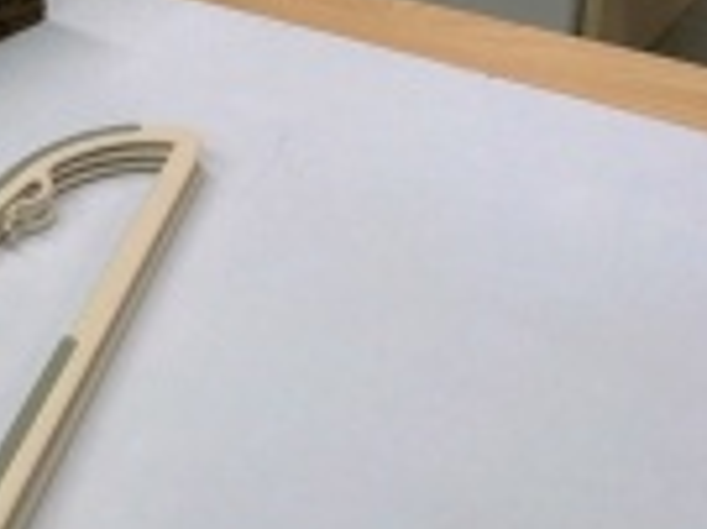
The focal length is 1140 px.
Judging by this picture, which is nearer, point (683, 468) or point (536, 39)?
point (683, 468)

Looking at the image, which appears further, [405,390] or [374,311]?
[374,311]

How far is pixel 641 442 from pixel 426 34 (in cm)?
31.4

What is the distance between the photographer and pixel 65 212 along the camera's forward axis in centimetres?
44.4

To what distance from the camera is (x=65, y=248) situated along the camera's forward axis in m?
0.425

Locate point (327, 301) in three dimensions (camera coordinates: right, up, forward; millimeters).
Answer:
(-10, -12, 401)

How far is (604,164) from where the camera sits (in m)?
0.469

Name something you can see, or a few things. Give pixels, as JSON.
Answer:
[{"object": "hanger", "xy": [18, 295]}]

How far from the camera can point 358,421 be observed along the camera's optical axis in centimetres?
35.4

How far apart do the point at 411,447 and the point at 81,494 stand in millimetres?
97

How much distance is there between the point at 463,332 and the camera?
1.272 feet

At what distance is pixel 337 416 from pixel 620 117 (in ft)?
0.698

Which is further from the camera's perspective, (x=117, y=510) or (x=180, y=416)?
(x=180, y=416)

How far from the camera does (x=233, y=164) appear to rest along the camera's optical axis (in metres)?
0.471

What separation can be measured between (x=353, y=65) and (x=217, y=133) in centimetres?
8.6

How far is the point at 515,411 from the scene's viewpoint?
0.359 metres

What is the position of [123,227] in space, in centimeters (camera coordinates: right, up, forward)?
(-9.0, 1.4, 43.6)

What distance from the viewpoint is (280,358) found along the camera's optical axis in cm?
37.6
